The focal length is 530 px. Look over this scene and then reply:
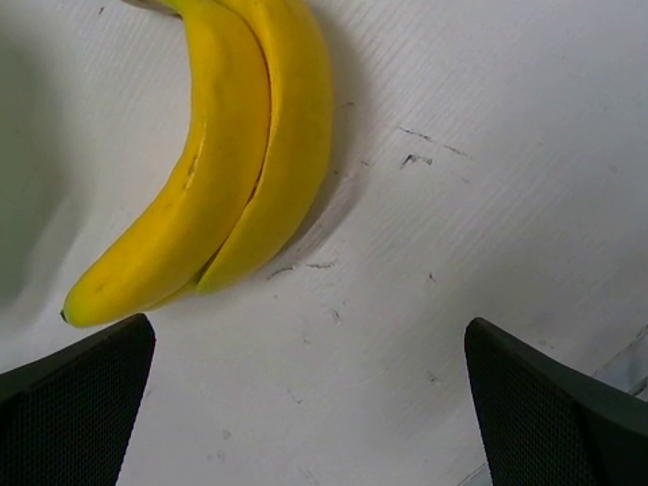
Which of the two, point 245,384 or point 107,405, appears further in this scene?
point 245,384

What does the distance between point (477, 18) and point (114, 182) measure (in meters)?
0.20

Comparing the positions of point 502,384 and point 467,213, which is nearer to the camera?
point 502,384

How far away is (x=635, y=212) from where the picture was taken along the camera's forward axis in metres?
0.22

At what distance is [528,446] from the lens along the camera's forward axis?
10.1 cm

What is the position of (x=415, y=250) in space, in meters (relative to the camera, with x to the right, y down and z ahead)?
(0.042, 0.004, 0.245)

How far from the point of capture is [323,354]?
0.876 ft

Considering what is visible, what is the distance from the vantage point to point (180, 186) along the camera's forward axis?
19.2cm

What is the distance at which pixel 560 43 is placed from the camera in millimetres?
215

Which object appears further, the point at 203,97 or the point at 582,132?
the point at 582,132

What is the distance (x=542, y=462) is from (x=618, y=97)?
172mm

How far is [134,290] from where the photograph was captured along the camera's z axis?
212 mm

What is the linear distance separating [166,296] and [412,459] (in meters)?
0.15

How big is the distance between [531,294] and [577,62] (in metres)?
0.10

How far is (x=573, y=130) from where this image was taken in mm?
219

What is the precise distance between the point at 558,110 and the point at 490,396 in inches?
5.64

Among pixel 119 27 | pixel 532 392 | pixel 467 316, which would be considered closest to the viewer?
pixel 532 392

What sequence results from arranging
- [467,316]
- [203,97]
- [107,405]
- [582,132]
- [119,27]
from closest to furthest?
[107,405]
[203,97]
[582,132]
[467,316]
[119,27]

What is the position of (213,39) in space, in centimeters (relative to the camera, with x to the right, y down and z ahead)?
(-3.9, -7.1, 18.9)

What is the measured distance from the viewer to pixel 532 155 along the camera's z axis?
22.5 cm

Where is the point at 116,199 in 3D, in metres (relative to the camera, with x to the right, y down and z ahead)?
(-0.111, -0.023, 0.286)

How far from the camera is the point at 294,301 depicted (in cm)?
26.7

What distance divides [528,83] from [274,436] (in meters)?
0.21
